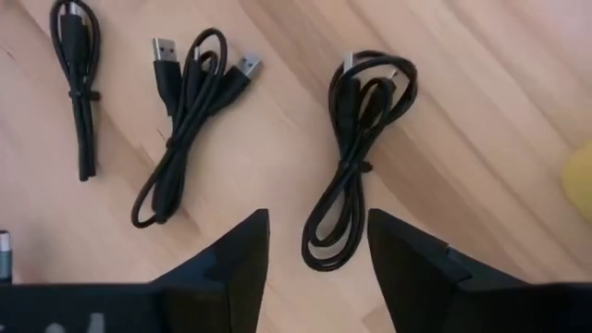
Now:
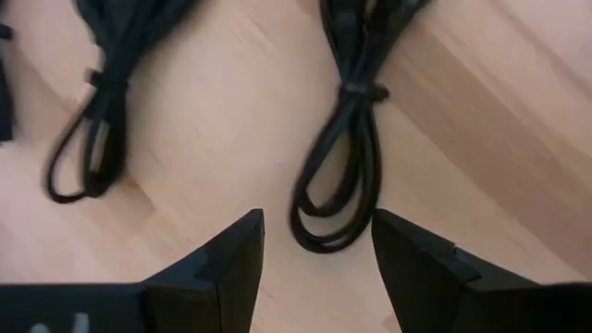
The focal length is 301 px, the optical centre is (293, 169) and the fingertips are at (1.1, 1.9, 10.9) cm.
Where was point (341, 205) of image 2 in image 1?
[337, 239]
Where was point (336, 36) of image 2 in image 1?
[338, 127]
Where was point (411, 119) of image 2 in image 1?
[386, 185]
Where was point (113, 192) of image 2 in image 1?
[172, 220]
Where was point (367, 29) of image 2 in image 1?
[360, 126]
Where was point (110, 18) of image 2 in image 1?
[183, 101]
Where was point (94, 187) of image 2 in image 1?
[162, 217]
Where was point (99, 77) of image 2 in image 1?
[174, 143]
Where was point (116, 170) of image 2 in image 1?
[175, 205]
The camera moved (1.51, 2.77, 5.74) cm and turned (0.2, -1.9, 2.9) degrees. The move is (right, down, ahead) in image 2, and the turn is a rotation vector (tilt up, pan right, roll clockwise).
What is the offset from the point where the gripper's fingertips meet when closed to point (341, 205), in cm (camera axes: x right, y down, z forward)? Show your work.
Match in image 1: (337, 239)
Lens distortion: small
Corrected for the turn = (337, 239) rotated by (-0.2, 1.9, -2.9) degrees = (351, 238)
Shift in y = 238 - 205 = 33 px
Pixels from centre = 238 - 169 = 69 px
Depth = (focal length * move down - pixels from centre * move ahead) / shift = (301 * 2.77 - 69 * 5.74) / 33 = (833.77 - 396.06) / 33 = 437.71 / 33 = 13.3 cm
Right of the camera = (x - centre x) * depth / focal length = (341 - 293) * 13.3 / 301 = 2.1 cm
Down from the camera = (y - centre y) * depth / focal length = (205 - 169) * 13.3 / 301 = 1.6 cm
Offset = (right, down, depth) - fingertips = (2.1, 1.6, 13.3) - (1.1, 1.9, 10.9) = (1.0, -0.3, 2.4) cm
Between the fingers? no
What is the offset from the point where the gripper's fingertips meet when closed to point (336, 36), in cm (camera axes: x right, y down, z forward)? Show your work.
Match in image 1: (338, 127)
Lens distortion: small
Corrected for the turn = (338, 127) rotated by (-0.2, 1.9, -2.9) degrees = (346, 125)
Shift in y = 125 - 36 = 89 px
Pixels from centre = 125 - 169 = -44 px
Depth = (focal length * move down - pixels from centre * move ahead) / shift = (301 * 2.77 - (-44) * 5.74) / 89 = (833.77 - (-252.56)) / 89 = 1086.33 / 89 = 12.2 cm
Right of the camera = (x - centre x) * depth / focal length = (336 - 293) * 12.2 / 301 = 1.7 cm
Down from the camera = (y - centre y) * depth / focal length = (36 - 169) * 12.2 / 301 = -5.4 cm
Offset = (right, down, depth) - fingertips = (1.7, -5.4, 12.2) - (1.1, 1.9, 10.9) = (0.6, -7.3, 1.3) cm
Between the fingers? no
